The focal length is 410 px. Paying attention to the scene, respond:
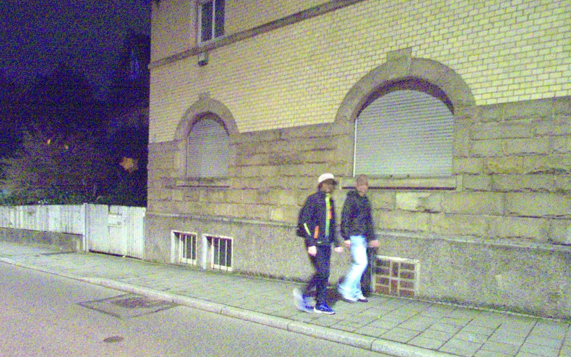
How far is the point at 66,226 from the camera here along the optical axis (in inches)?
543

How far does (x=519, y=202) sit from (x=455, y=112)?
5.03 ft

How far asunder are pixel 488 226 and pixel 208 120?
6380 mm

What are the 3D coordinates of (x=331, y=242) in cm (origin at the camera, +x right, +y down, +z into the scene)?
(61, 84, 558)

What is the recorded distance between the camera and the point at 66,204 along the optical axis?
15296mm

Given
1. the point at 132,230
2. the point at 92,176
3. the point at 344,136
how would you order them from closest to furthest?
the point at 344,136 < the point at 132,230 < the point at 92,176

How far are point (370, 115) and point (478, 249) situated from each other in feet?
8.81

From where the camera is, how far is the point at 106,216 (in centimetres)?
1224

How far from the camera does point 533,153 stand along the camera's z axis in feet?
17.8

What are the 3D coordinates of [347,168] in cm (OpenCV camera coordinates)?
(104, -15, 709)

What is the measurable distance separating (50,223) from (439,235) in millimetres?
13741

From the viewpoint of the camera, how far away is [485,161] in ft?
18.8

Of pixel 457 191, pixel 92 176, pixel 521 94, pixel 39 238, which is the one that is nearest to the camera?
pixel 521 94

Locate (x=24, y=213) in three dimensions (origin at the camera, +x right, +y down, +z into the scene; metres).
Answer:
(-10.54, 1.37, 16.21)

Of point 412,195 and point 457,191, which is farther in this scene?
point 412,195

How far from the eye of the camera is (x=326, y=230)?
5453mm

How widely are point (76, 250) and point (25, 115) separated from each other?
21376 mm

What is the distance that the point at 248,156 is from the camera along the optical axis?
853 cm

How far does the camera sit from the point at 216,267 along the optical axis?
9.26 m

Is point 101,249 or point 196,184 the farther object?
point 101,249

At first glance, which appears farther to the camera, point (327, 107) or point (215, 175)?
point (215, 175)

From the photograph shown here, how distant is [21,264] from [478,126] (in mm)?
11423

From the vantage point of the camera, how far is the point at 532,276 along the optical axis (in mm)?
5234
